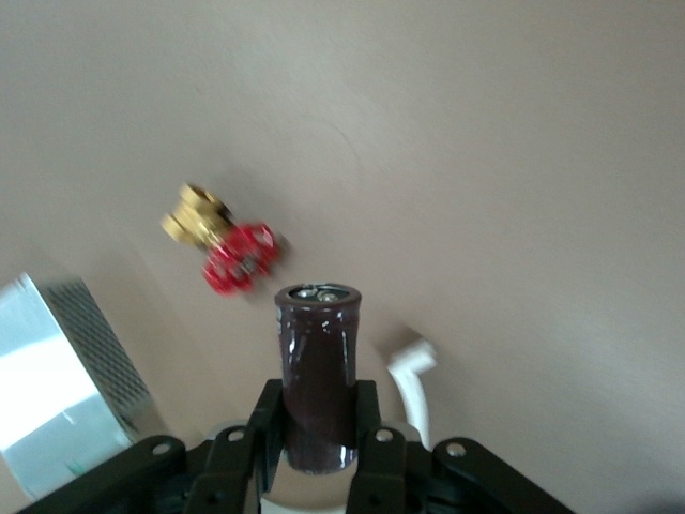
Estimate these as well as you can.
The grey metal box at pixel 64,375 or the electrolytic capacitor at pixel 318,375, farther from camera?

The more distant is the grey metal box.

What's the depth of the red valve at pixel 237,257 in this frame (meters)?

The depth is 0.245 m.

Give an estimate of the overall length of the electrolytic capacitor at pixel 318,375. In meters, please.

Roughly 0.066 m at its longest.

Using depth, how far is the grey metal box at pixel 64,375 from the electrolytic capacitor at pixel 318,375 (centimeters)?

My estimate is 23.1 cm.

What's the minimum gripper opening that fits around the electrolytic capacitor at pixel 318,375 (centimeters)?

Somewhere near 2.5 cm.

